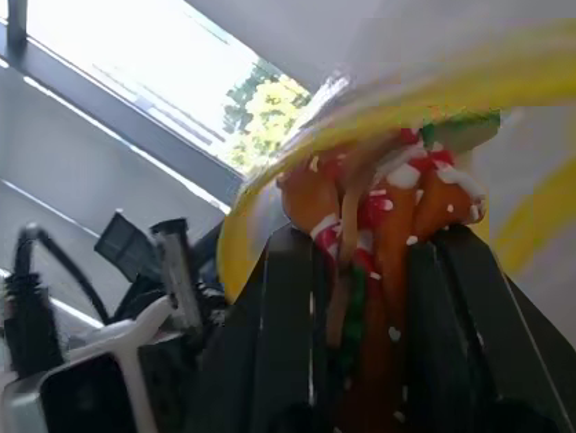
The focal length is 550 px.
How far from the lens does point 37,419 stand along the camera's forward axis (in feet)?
0.598

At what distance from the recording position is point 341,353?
78 mm

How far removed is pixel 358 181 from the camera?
0.268 feet

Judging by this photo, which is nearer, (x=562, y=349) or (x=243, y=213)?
(x=562, y=349)

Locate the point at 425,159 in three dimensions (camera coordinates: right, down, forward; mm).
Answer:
(21, -9, 82)

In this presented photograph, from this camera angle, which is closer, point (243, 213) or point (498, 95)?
point (498, 95)

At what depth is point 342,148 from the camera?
85 mm

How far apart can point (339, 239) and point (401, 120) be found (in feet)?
0.065

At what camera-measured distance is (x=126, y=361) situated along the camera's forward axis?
0.673 ft

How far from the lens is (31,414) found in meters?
0.182

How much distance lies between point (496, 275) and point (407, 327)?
14mm

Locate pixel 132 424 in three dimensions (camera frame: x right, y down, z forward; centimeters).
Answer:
(-5.5, 7.3, 19.9)

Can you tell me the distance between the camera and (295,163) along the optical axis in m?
0.087

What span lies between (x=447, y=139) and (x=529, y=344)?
1.45 inches

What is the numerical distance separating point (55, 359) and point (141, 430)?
0.042 m

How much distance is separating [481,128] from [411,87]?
0.018 meters

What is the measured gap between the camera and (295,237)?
81 mm

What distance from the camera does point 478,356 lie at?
6.3 cm

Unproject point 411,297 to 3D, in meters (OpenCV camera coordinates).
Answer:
(0.017, 0.011, 0.075)

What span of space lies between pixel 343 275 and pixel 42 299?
0.169m
